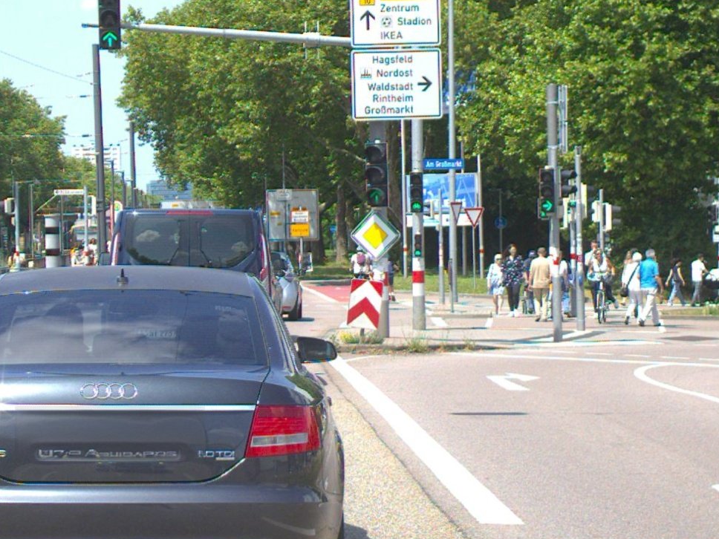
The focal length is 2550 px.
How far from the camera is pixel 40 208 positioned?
73.4 meters

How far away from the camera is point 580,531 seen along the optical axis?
13732mm

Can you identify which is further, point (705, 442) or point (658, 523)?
point (705, 442)

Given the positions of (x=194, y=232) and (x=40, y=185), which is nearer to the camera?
(x=194, y=232)

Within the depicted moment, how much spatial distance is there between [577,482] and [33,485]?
7.85 meters

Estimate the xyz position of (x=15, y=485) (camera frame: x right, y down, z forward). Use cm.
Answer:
(-125, 78, 922)

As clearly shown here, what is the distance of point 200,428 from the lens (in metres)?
9.28

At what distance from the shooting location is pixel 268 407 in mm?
9335

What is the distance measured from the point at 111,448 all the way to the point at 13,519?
45 cm

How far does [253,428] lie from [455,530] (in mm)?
4652

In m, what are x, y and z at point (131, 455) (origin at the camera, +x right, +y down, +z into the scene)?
(-0.84, 0.68, 9.29)

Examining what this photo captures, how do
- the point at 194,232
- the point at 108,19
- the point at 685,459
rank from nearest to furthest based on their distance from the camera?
the point at 685,459
the point at 194,232
the point at 108,19

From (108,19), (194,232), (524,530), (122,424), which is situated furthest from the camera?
(108,19)

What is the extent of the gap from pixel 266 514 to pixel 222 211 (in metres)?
18.4

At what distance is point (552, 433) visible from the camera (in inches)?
822

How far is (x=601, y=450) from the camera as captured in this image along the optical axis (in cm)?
1934

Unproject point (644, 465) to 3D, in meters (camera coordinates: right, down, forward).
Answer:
(1.98, 1.36, 17.81)

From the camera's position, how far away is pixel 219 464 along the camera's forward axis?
925 centimetres

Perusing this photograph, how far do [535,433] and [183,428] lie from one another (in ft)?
38.9

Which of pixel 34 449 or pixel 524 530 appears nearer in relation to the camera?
pixel 34 449

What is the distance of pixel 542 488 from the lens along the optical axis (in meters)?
16.1

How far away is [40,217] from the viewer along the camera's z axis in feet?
241

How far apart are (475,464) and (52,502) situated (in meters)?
8.82
